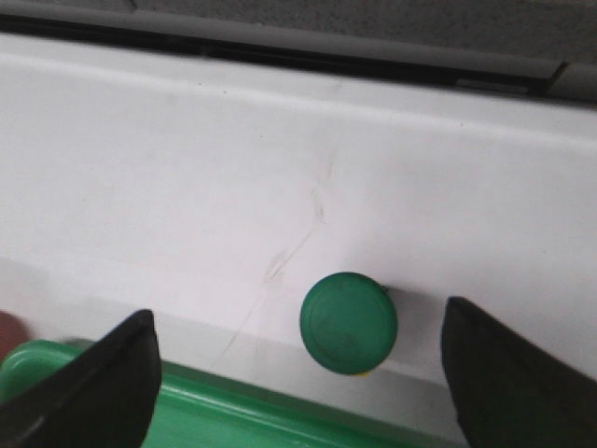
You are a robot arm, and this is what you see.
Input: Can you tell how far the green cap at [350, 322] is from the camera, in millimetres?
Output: About 179 millimetres.
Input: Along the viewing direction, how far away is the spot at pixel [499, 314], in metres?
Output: About 0.24 metres.
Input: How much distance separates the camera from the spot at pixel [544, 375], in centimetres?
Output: About 8 centimetres.
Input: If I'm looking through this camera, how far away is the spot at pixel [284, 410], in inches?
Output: About 9 inches.
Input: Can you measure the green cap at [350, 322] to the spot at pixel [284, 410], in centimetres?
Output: About 7 centimetres.
